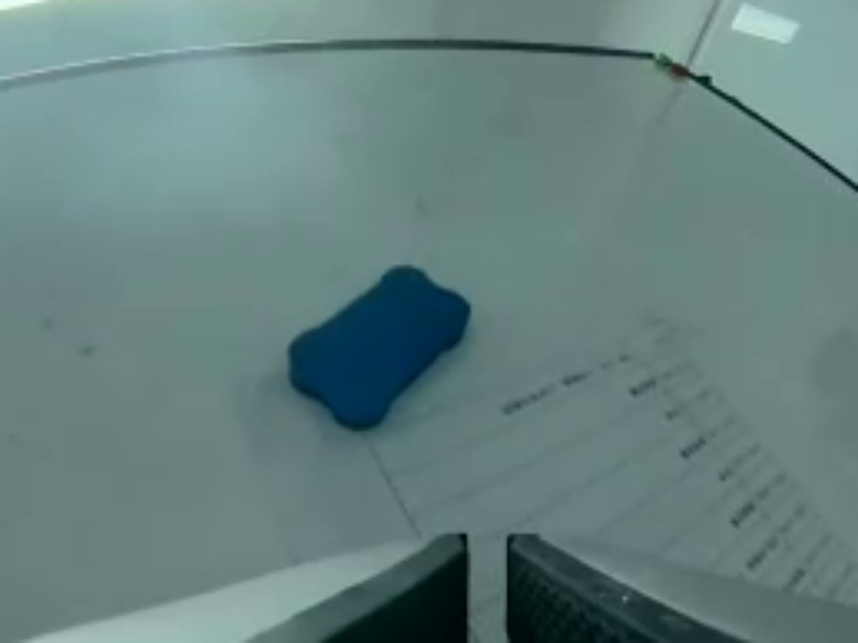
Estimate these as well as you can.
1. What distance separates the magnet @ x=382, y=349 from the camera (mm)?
It's about 188 mm away.
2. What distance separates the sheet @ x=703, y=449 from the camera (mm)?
It's about 203 mm away.
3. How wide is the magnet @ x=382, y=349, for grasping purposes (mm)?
Roughly 40 mm.
